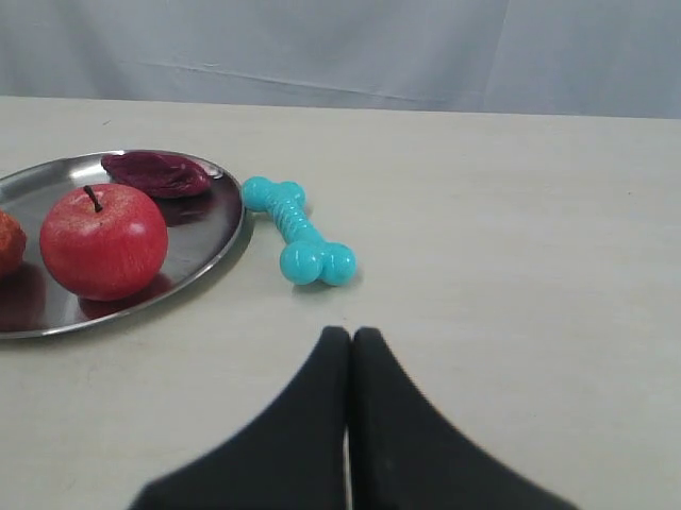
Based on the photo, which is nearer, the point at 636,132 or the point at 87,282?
the point at 87,282

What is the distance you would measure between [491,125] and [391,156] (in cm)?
15.0

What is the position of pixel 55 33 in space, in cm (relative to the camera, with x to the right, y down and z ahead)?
(-54.7, -38.7, 102.2)

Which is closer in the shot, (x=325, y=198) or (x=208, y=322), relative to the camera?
(x=208, y=322)

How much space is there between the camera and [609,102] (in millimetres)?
990

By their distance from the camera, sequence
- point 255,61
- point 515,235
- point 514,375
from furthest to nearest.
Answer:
point 255,61
point 515,235
point 514,375

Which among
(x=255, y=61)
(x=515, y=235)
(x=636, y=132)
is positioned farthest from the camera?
(x=255, y=61)

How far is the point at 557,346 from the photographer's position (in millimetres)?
347

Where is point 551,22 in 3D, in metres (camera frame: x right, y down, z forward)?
(0.376, -0.374, 0.938)

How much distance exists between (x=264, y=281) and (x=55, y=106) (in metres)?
0.48

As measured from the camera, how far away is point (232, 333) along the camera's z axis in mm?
360

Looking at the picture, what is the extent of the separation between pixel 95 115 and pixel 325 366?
2.237 ft

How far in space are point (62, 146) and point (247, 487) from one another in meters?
0.64

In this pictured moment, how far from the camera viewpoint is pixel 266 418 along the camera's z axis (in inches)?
3.03

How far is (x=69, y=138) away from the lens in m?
0.62

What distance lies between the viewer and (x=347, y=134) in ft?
2.04

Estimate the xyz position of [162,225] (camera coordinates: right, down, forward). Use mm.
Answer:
(-130, -6, 385)

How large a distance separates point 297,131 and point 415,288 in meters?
0.31

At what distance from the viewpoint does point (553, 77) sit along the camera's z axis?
0.99 m

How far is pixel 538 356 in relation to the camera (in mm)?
341

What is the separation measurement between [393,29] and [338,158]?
0.53 meters

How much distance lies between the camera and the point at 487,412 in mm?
307

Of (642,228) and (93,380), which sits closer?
(93,380)
